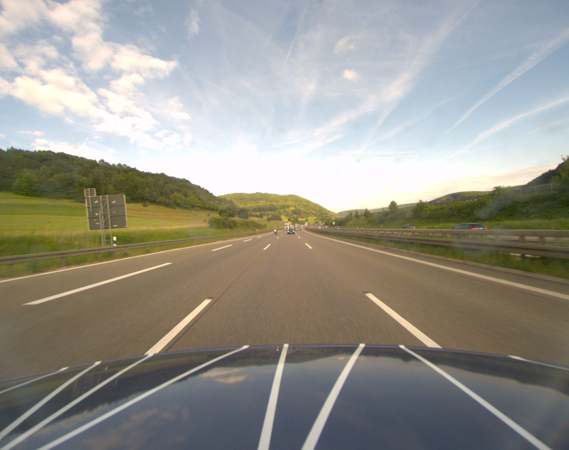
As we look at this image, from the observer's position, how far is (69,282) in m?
7.75

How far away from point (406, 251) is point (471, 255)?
156 inches

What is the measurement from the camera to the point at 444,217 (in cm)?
5980

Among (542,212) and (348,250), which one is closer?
(348,250)

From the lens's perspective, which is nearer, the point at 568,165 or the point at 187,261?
the point at 187,261

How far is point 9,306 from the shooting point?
5309 millimetres

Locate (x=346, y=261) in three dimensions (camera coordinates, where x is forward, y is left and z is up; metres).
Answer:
(10.52, -2.93, -1.73)

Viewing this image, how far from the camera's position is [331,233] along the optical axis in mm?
37425

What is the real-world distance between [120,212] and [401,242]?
64.8 ft

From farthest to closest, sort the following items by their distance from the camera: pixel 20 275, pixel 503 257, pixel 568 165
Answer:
pixel 568 165
pixel 20 275
pixel 503 257

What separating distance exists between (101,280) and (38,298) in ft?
6.47

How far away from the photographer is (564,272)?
5767 mm

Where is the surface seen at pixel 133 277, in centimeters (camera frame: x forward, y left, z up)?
(828, 556, -193)

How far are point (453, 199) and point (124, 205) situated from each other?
78.5 m

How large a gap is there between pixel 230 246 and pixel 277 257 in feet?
34.7

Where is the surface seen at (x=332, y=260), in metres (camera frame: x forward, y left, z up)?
(11.10, -2.37, -1.76)

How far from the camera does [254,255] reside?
14.1 metres

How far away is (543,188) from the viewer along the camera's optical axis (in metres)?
44.6

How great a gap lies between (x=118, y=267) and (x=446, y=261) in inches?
583

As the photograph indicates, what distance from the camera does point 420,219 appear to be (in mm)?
70148

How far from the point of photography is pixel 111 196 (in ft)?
55.3

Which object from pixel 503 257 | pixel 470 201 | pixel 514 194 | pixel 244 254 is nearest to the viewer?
pixel 503 257

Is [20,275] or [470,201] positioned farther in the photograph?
[470,201]
